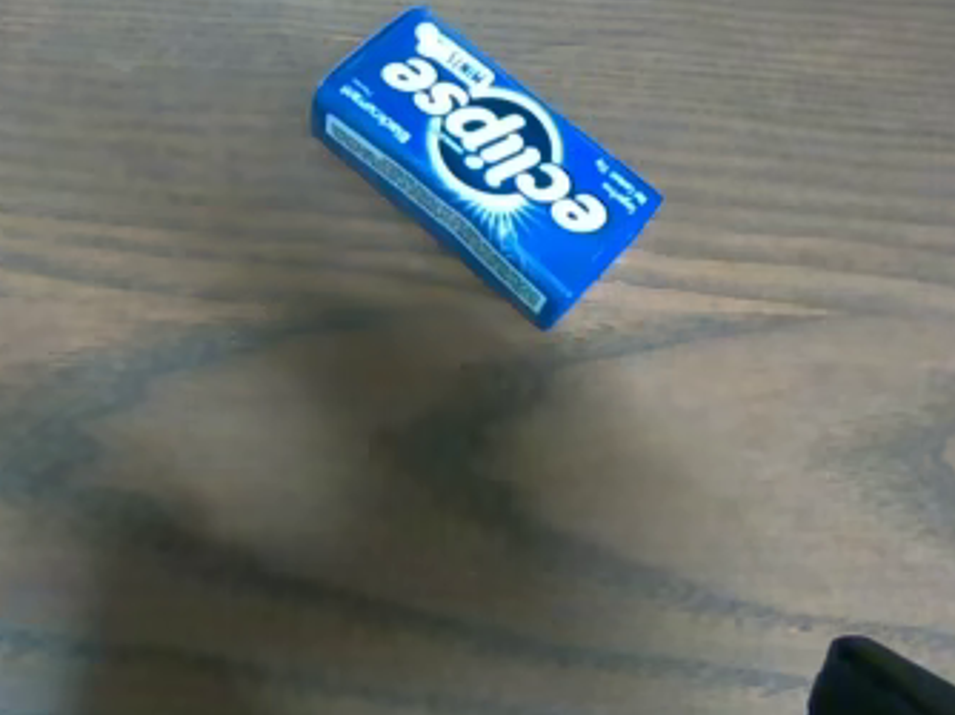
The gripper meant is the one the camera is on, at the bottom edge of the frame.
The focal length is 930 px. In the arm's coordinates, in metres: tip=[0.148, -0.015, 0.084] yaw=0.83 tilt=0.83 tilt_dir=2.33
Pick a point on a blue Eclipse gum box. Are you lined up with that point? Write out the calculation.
Blue Eclipse gum box: pixel (473, 155)
Where the gripper would land if lowered vertically: (334, 702)
Gap right in the picture: about 0.028 m
Gap up in the picture: about 0.115 m
Picture right, in the arm's axes = (cos(yaw), sin(yaw)) = (cos(0.83), sin(0.83)) = (0.675, 0.738)
Picture up, in the arm's axes = (-sin(yaw), cos(yaw)) = (-0.738, 0.675)
Move = gap right * picture right + gap up * picture up = 0.028 * (0.675, 0.738) + 0.115 * (-0.738, 0.675) = (-0.066, 0.098) m
New position = tip + move = (0.148, -0.015) + (-0.066, 0.098) = (0.082, 0.083) m
Distance to move = sqrt((-0.066)^2 + 0.098^2) = 0.118 m
Lined up (within 0.02 m)? 0.118 >= 0.02, so no
